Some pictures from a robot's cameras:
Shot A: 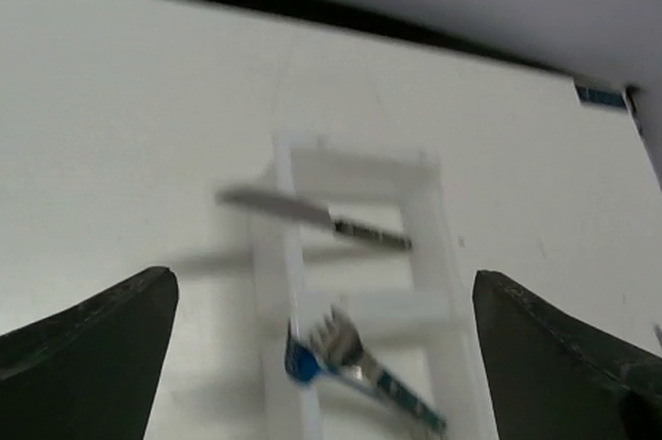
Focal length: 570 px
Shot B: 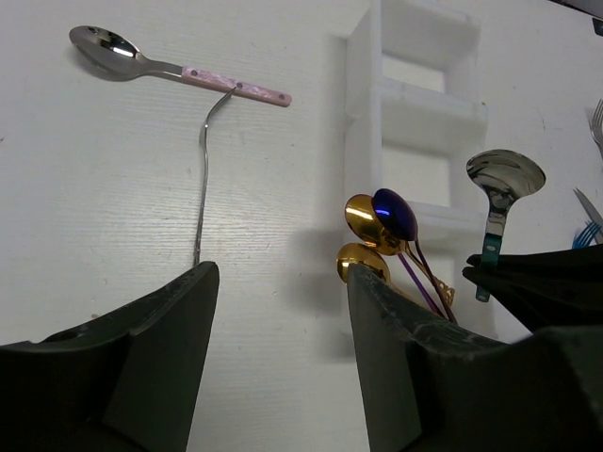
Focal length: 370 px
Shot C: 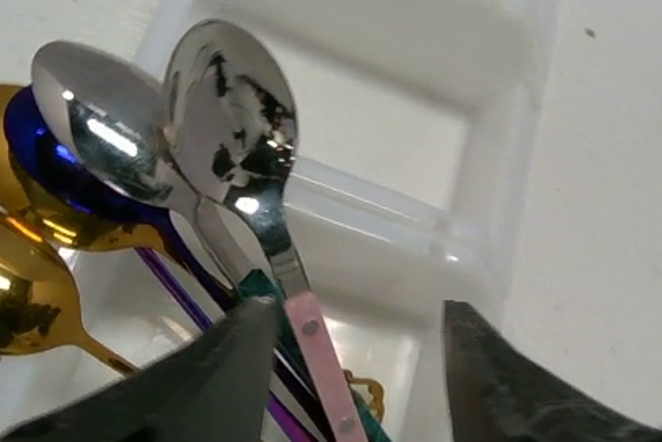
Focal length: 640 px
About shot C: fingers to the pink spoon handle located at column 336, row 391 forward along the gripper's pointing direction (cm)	2.9
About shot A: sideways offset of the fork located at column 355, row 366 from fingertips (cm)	right by 1.3
